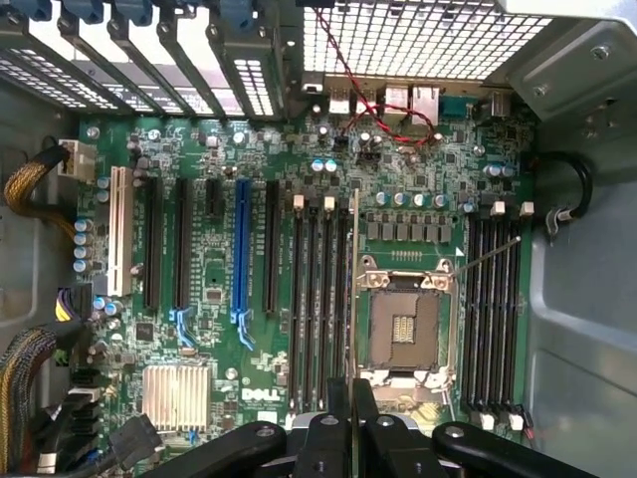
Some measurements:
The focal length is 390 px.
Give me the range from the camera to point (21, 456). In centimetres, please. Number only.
19.9
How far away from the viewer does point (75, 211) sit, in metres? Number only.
0.269
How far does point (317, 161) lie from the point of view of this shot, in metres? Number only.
0.268
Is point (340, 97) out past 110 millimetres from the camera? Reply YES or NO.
YES
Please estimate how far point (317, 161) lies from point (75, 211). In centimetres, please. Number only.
17.1
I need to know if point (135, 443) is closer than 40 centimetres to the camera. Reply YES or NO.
YES
